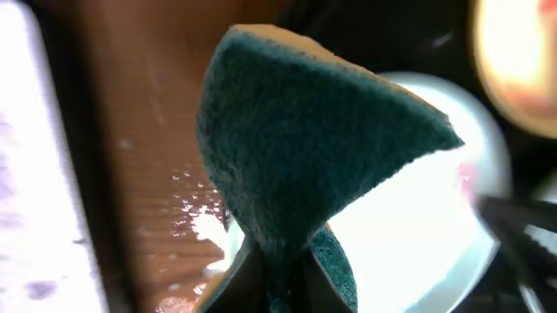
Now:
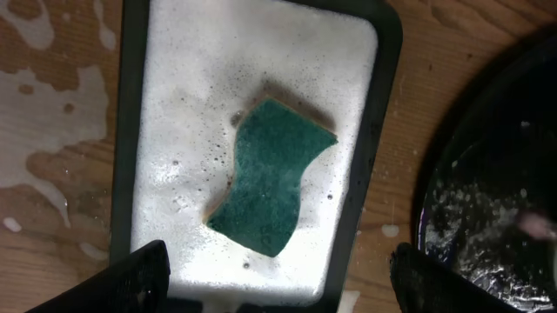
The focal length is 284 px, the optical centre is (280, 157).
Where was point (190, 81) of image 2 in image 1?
out of view
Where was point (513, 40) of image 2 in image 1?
out of view
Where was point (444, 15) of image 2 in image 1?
out of view
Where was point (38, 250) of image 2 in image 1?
out of view
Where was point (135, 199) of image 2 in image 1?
out of view
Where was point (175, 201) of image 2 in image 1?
out of view
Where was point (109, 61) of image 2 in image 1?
out of view
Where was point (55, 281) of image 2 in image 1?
out of view
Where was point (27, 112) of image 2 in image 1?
out of view
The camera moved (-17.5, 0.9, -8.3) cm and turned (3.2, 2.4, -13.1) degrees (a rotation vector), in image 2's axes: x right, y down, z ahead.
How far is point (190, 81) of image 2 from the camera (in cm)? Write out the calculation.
Match in image 1: out of view, so can't triangulate
Depth ≈ 21.6 cm
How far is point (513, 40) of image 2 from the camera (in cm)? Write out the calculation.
Match in image 1: out of view, so can't triangulate
Depth ≈ 24.6 cm
